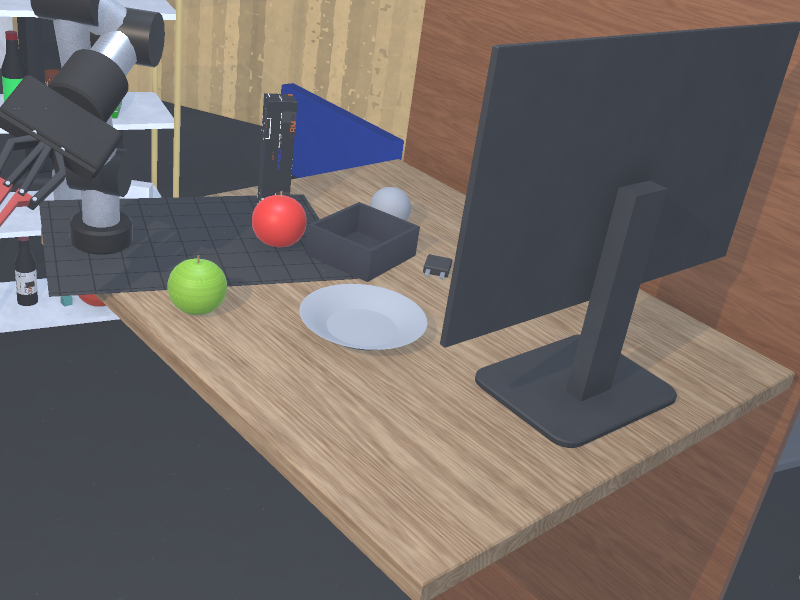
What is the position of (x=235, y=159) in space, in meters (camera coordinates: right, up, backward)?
(-0.724, 0.618, -4.222)

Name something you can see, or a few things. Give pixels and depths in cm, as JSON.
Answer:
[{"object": "charger", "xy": [437, 266], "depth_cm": 141.7}, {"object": "box", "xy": [277, 145], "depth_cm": 146.3}]

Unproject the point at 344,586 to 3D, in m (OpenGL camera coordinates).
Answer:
(-0.123, -0.636, -2.130)

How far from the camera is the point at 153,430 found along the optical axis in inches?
99.10

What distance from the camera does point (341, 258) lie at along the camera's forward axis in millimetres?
1385

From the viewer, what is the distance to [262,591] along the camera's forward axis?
2.087 m

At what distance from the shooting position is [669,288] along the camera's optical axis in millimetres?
1458

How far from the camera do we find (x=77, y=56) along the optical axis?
1.102 m

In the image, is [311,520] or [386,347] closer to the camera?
[386,347]

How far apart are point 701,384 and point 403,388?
0.400 meters

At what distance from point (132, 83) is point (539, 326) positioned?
394.0cm

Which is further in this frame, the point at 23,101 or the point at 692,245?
the point at 692,245

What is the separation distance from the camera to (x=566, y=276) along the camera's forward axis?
1.063 metres

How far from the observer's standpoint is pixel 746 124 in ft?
3.795

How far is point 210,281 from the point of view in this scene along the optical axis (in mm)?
1201

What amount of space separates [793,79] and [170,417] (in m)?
1.846

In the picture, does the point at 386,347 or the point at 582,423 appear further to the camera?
the point at 386,347

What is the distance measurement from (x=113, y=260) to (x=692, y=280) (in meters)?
0.837
